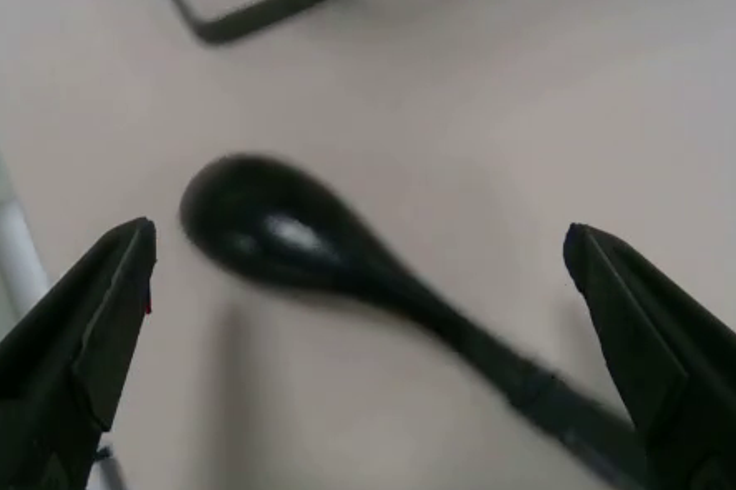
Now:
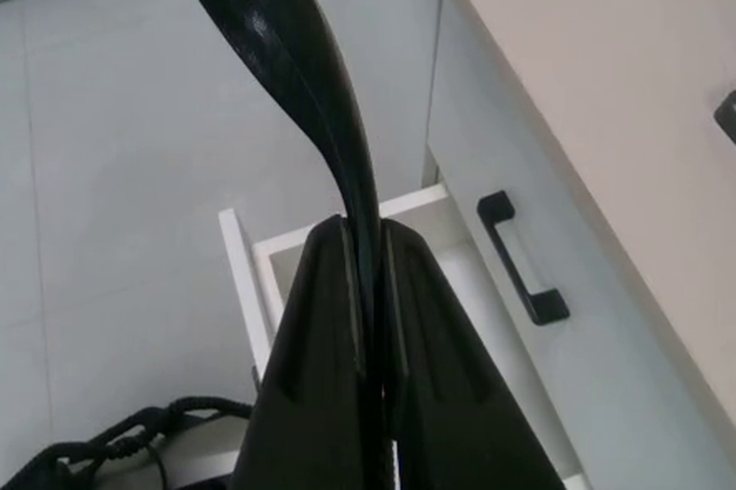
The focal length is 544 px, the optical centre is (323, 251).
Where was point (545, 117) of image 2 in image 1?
out of view
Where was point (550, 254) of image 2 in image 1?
hidden
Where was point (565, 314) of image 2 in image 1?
hidden
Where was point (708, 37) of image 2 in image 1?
out of view
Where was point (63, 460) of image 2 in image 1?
out of view
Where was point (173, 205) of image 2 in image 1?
out of view
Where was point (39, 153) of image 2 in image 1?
out of view
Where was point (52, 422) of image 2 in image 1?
out of view
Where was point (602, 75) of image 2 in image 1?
out of view
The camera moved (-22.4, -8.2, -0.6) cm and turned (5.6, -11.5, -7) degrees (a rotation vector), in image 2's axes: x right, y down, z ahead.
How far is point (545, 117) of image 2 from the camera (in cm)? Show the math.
Match in image 1: out of view, so can't triangulate
Estimated depth ~ 30.2 cm
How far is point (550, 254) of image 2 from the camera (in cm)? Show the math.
Match in image 1: hidden, so can't triangulate
Estimated depth ~ 34.5 cm
